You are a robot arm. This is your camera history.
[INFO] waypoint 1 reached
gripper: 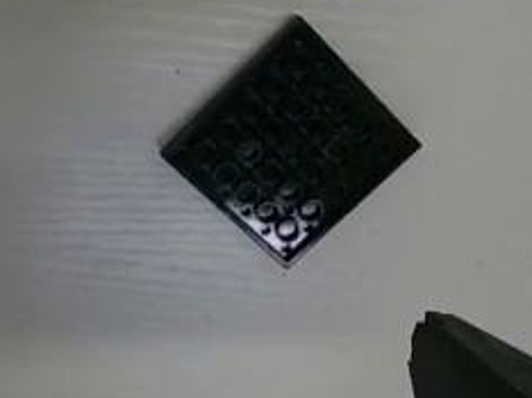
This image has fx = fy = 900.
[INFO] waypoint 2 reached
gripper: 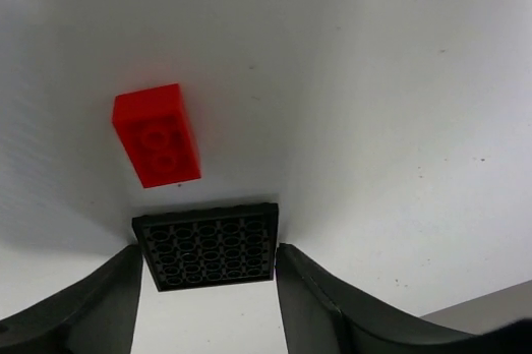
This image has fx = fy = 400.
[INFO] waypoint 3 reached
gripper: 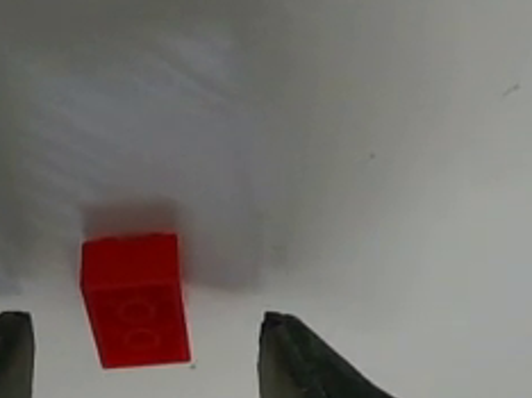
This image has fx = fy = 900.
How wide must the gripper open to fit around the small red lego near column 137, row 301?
0.015 m
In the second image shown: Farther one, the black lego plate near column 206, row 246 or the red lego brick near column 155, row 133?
the black lego plate
